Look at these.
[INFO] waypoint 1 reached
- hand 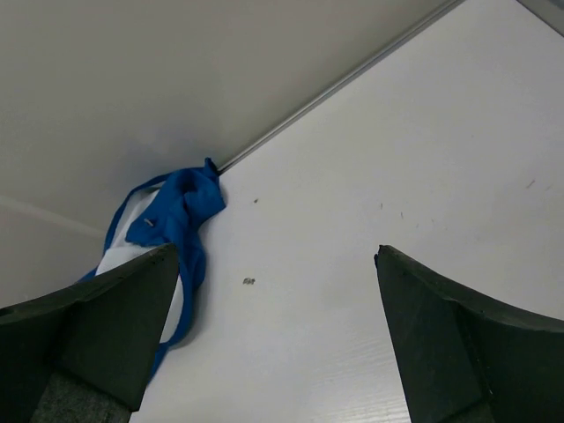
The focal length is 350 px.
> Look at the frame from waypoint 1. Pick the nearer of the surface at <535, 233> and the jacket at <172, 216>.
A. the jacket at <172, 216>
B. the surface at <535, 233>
B
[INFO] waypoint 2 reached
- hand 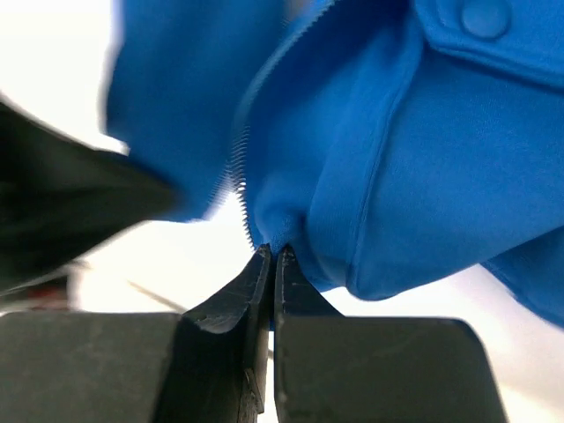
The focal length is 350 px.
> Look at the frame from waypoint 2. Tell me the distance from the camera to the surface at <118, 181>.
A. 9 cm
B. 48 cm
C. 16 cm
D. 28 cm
C
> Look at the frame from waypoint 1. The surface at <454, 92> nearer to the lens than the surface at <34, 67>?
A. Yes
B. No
A
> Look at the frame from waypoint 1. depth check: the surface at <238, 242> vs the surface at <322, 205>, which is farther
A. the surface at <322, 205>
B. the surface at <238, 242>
B
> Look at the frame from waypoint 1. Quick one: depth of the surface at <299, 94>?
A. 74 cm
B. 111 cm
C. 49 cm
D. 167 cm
A
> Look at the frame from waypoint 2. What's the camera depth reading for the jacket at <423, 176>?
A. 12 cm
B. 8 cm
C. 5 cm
A
